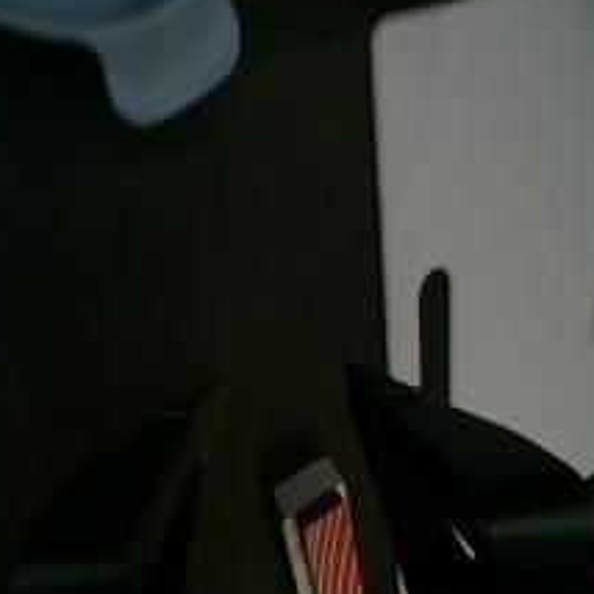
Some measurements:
Given 0.2 m, is the spot at pixel 570,331 nearer the camera than that? Write 1 for yes and 0 for no. Answer: 0
Less than 0.5 m from the camera: is that where the cutting board seen at 506,215 is? Write 1 for yes and 0 for no. Answer: 1
Give me the range from the camera to the spot at pixel 548,54. (Unit: meters) Answer: Roughly 0.229 m.
Estimate depth: the spot at pixel 76,312. (Unit: meters) Answer: Roughly 0.172 m.
Who's farther from the camera here, the spot at pixel 501,528 or the spot at pixel 589,373? Answer: The spot at pixel 589,373.
Tell me the distance between the spot at pixel 34,265 and the cutting board seen at 506,215. (Unit: meters) Answer: Roughly 0.231 m.
How much distance separates the camera from the spot at pixel 498,204 in meters? Answer: Roughly 0.240 m.
